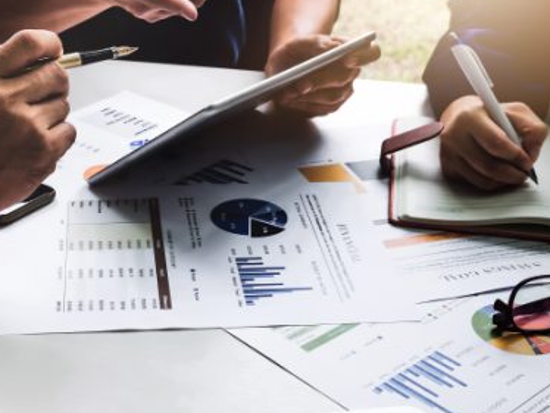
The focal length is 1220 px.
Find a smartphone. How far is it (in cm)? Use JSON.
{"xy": [22, 207], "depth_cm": 89.5}
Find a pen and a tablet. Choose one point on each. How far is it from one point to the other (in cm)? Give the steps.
Pen: at (484, 90), depth ~ 96.4 cm
Tablet: at (230, 106), depth ~ 86.3 cm
Difference in the image plane ~ 20.7 cm
Depth difference = 96.4 - 86.3 = 10.1 cm
Straight-line distance = sqrt(difference in the image plane**2 + depth difference**2) = sqrt(20.7**2 + 10.1**2) = 23.0 cm
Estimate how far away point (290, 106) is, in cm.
105.3
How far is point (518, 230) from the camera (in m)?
0.887
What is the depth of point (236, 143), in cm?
101.9
